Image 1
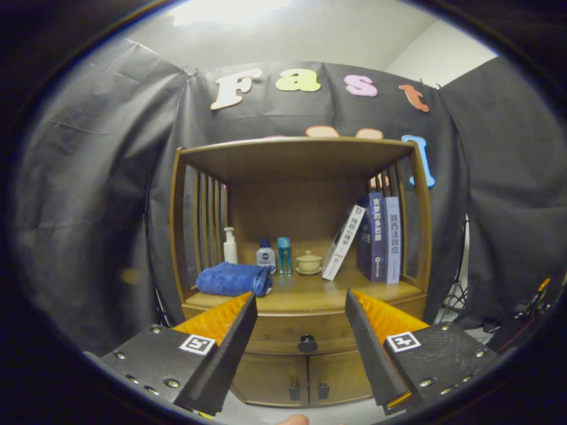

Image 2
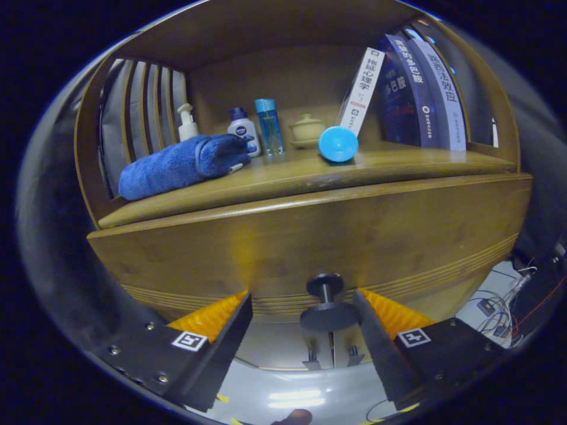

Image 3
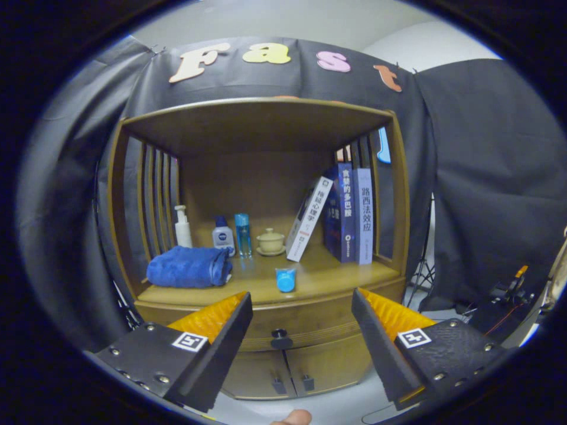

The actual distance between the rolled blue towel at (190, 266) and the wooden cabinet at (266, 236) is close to 254 millimetres.
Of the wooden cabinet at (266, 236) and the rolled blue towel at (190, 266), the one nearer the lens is the rolled blue towel.
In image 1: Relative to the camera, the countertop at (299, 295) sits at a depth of 410 millimetres.
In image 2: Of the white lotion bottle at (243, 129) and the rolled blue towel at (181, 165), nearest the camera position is the rolled blue towel.
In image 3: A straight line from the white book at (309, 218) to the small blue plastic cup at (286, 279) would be 207 millimetres long.
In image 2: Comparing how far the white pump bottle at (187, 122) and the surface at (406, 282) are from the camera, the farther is the white pump bottle at (187, 122).
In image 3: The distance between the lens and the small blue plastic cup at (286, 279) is 310 millimetres.
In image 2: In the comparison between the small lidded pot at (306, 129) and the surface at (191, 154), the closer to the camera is the surface at (191, 154).
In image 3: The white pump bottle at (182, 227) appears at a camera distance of 488 millimetres.
